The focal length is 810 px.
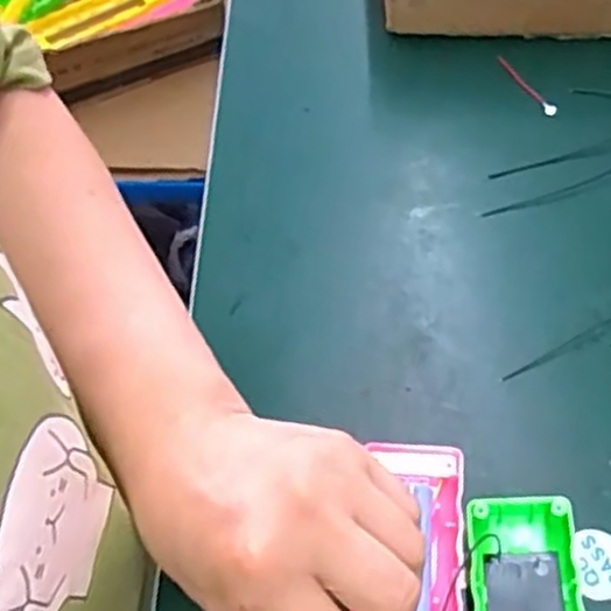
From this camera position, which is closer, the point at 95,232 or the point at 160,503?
the point at 160,503

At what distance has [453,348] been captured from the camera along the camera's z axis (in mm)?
379

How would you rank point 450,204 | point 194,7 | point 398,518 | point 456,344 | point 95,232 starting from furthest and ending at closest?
point 194,7, point 450,204, point 456,344, point 95,232, point 398,518

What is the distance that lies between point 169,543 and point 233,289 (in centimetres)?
15.7

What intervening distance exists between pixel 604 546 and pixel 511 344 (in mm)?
99

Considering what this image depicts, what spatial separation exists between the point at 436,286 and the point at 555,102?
0.14 m

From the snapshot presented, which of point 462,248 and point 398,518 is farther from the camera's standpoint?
point 462,248

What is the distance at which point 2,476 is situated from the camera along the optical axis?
213 mm

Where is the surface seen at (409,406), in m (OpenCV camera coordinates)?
(0.049, 0.046, 0.369)

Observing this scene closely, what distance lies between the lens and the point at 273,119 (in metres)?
0.46

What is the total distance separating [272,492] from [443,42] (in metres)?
0.33

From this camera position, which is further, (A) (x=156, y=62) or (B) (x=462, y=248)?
(A) (x=156, y=62)

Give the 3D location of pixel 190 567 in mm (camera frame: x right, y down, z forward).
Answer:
(-34, 81, 260)

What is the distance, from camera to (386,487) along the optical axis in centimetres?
27.2

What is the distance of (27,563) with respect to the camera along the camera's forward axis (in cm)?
22.2

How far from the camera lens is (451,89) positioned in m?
0.47

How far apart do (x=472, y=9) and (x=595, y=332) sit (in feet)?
0.68

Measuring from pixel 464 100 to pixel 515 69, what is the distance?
0.04m

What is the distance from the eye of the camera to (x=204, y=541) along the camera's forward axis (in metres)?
0.25

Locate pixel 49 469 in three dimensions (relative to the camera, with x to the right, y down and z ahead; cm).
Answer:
(-6.8, 4.4, 23.0)

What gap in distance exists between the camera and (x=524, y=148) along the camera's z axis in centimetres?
43.3

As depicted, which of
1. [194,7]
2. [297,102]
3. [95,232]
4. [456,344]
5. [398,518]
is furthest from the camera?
[194,7]

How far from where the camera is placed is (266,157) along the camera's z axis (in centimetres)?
44.2
